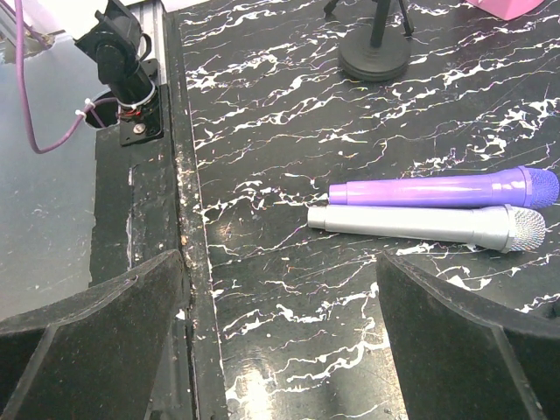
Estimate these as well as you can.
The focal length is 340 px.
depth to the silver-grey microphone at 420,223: 35.9 centimeters
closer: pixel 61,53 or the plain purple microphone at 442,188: the plain purple microphone at 442,188
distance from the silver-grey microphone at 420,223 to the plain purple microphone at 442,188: 5.0 centimeters
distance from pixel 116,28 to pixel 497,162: 51.8 centimeters
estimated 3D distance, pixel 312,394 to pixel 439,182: 25.7 centimeters
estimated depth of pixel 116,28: 45.2 centimeters
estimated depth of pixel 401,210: 37.2 centimeters
